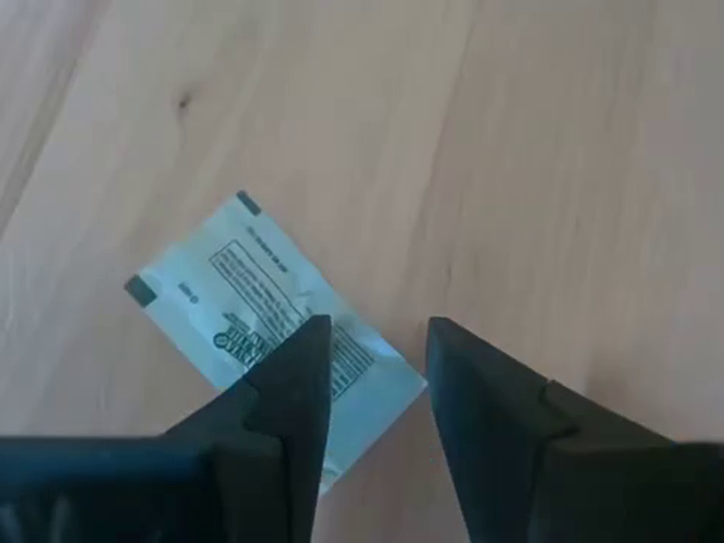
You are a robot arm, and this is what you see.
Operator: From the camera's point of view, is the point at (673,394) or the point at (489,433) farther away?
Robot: The point at (673,394).
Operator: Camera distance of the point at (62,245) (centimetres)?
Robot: 10.8 centimetres.
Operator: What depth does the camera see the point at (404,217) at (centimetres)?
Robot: 11.5 centimetres.
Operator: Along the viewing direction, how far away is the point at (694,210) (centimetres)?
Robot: 12.0 centimetres.
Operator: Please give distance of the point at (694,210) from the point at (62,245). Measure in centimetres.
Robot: 14.9 centimetres.
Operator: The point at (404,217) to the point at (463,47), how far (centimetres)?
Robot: 4.8 centimetres.
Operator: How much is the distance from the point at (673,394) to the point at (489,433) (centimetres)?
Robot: 6.0 centimetres.
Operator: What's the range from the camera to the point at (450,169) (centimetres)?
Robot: 11.8 centimetres.
